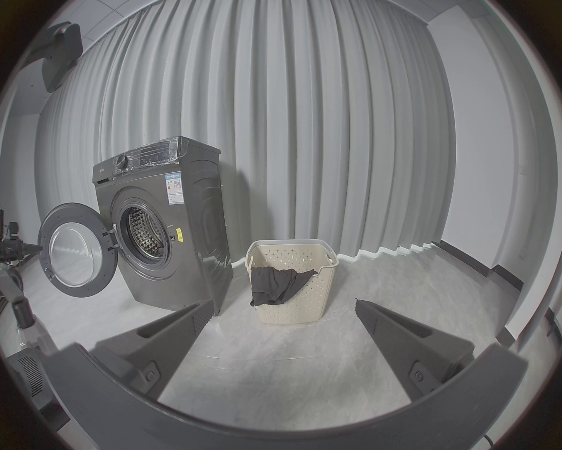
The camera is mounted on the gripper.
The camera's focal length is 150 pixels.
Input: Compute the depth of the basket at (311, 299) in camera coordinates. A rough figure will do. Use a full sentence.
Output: The estimated depth of the basket at (311, 299) from the camera is 62 cm.
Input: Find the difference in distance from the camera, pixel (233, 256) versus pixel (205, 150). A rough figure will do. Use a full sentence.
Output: The offset in depth of pixel (233, 256) relative to pixel (205, 150) is 56 cm.
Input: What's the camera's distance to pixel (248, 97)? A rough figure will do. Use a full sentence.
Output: From where the picture was taken, pixel (248, 97) is about 79 cm away.
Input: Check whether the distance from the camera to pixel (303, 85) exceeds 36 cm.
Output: yes
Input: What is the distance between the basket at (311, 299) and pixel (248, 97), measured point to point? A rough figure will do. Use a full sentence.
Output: In the real scene, the basket at (311, 299) and pixel (248, 97) are separated by 121 cm, point to point.
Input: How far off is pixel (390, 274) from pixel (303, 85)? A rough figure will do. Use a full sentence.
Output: The real-world distance between pixel (303, 85) and pixel (390, 274) is approximately 150 cm.
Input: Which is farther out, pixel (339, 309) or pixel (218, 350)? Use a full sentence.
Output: Ranking pixel (339, 309) and pixel (218, 350) by depth, the farther comes out as pixel (339, 309).
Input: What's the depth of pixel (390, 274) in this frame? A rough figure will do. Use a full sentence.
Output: The camera sees pixel (390, 274) at a depth of 99 cm.
